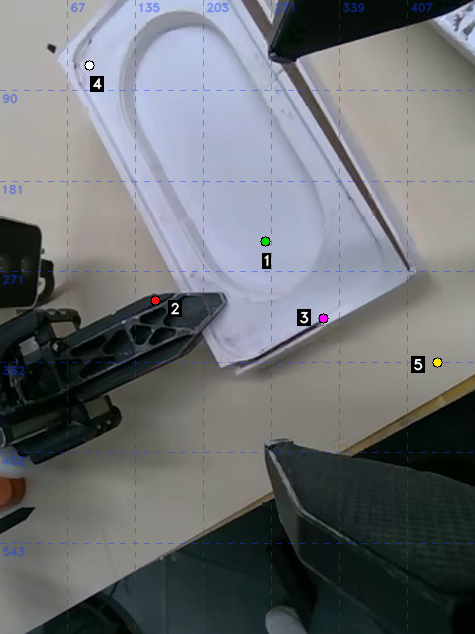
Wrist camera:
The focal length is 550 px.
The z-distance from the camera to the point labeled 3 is 23.9 centimetres.
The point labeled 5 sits 22.7 centimetres from the camera.
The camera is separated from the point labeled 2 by 24.0 centimetres.
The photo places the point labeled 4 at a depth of 26.8 centimetres.
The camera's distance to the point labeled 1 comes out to 24.9 centimetres.
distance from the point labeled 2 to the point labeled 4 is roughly 12.9 centimetres
